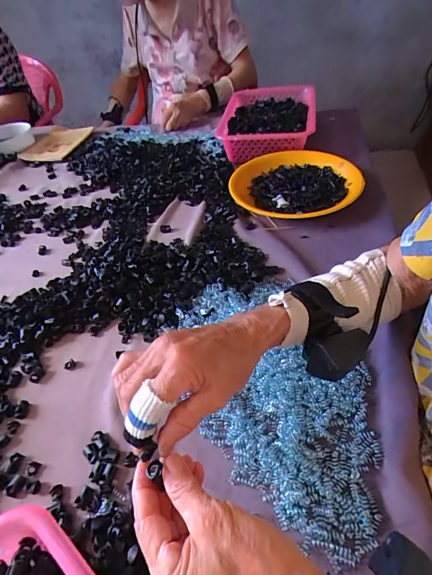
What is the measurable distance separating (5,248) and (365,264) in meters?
0.660

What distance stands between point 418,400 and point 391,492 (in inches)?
3.59

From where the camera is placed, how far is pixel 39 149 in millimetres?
976

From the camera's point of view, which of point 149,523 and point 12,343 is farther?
point 12,343

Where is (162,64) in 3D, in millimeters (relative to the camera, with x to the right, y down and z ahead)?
(-170, -711, 1058)

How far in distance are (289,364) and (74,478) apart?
0.263 metres

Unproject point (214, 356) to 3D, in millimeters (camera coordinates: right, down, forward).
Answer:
(-1, 49, 233)

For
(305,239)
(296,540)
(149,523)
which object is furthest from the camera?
(305,239)

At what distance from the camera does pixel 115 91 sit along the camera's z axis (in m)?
1.175

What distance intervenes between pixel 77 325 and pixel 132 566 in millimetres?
305

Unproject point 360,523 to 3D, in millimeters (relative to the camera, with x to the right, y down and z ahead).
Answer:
(126, 206, 290)

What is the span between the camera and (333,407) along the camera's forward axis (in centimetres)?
36.0

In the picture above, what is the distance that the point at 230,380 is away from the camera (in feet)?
0.786

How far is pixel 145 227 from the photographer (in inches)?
25.80

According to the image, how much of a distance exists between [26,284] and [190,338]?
1.529 ft

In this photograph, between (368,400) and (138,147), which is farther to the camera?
(138,147)

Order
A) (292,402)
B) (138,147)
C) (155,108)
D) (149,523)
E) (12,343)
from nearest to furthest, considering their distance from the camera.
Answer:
1. (149,523)
2. (292,402)
3. (12,343)
4. (138,147)
5. (155,108)

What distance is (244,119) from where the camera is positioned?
79.8 cm

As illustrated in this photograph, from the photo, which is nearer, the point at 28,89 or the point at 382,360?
the point at 382,360

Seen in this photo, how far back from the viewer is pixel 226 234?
0.594m

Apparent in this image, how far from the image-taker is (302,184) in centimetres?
65.8

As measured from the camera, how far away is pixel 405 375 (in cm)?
35.3

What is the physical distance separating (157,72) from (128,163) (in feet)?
1.642
